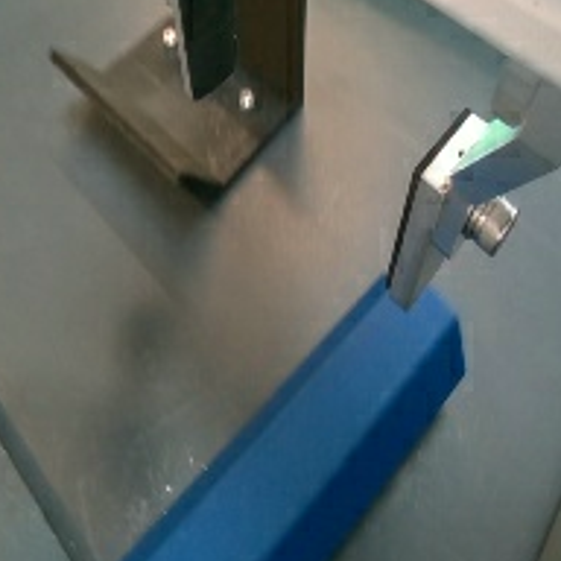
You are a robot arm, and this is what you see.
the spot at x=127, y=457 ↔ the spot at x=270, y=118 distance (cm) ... 17.1
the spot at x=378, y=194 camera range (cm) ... 27.2
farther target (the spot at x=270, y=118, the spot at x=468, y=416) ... spot at x=270, y=118
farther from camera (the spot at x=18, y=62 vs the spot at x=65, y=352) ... spot at x=18, y=62
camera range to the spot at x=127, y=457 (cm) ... 21.4
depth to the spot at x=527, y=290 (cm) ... 24.4
